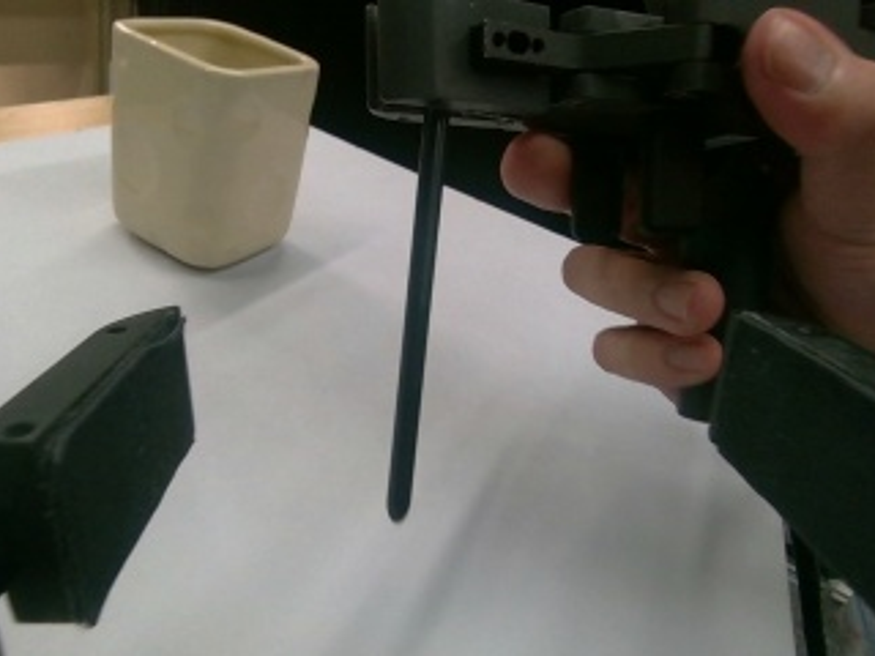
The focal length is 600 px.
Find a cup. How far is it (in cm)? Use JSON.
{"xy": [211, 83], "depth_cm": 26.3}
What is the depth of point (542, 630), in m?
0.203
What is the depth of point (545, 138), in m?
0.161
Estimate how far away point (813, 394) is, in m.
0.076
